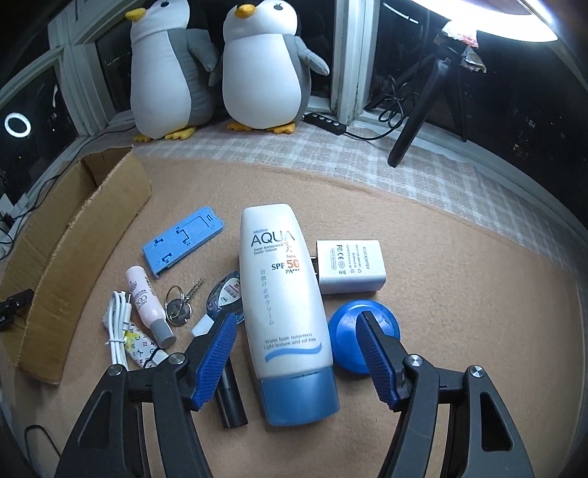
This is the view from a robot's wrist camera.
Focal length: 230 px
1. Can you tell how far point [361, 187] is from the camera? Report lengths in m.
It's roughly 0.220 m from the lens.
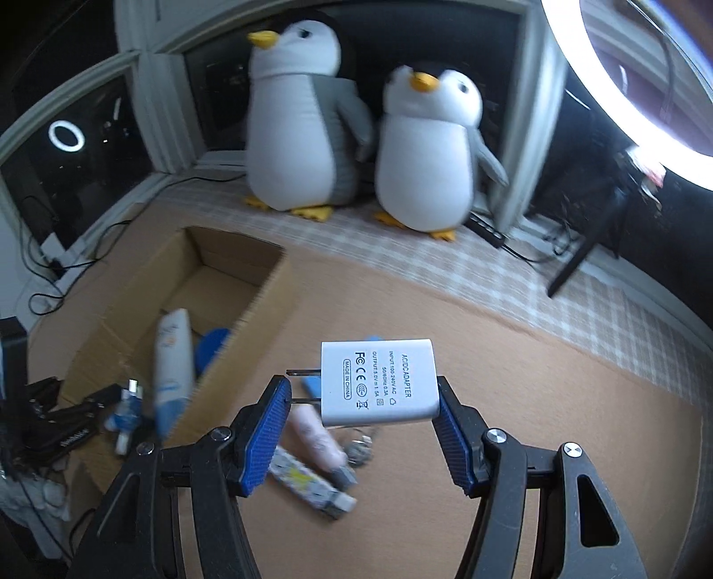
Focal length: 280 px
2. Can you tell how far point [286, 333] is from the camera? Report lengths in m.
It's roughly 0.250 m from the lens.
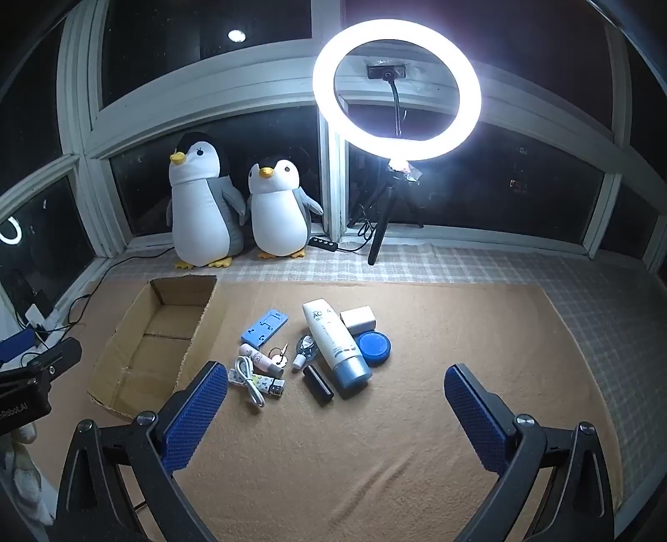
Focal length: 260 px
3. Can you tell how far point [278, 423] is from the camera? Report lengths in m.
It's roughly 0.275 m from the lens.
